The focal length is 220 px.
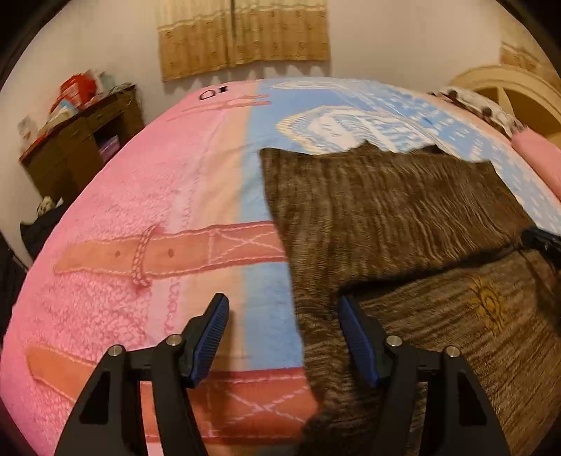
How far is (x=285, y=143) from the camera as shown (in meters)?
0.272

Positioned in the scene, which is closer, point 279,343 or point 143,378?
point 143,378

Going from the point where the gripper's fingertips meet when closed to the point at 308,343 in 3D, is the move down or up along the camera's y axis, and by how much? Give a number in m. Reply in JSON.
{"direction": "down", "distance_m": 0.019}

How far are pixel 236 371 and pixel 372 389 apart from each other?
0.243 feet

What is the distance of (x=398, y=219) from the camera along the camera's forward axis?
159 mm

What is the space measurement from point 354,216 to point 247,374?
0.444ft

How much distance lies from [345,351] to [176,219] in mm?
170

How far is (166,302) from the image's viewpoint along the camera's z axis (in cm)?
12.6

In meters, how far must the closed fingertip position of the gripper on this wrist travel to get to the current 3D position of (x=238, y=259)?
0.044

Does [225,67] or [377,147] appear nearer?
[377,147]

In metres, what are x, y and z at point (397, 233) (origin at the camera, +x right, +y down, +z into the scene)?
(0.088, -0.006, 0.149)

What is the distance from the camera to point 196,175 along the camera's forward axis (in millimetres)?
223

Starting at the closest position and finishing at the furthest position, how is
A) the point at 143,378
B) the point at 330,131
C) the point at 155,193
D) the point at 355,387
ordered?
the point at 143,378, the point at 355,387, the point at 155,193, the point at 330,131

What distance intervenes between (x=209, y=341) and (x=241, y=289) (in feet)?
0.179

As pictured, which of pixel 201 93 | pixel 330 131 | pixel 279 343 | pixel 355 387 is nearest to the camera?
pixel 355 387

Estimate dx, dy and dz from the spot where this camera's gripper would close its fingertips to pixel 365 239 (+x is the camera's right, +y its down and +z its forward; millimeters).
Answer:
(59, -36, 15)

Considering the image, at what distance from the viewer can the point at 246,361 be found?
0.105 metres

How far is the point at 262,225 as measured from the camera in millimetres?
175

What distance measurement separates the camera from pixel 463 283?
116 millimetres

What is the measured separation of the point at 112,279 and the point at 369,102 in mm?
662

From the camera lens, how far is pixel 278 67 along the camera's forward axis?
1.487 metres

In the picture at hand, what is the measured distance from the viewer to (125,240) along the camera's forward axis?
0.522 ft

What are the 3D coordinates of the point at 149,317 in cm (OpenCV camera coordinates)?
(-8.9, 5.0, 11.7)

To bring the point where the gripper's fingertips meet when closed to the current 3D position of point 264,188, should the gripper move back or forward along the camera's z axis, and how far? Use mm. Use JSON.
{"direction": "forward", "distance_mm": 65}

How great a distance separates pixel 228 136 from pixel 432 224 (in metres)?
0.292

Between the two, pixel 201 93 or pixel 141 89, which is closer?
pixel 201 93

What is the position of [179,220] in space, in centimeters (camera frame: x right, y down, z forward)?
(-9.2, -1.9, 17.7)
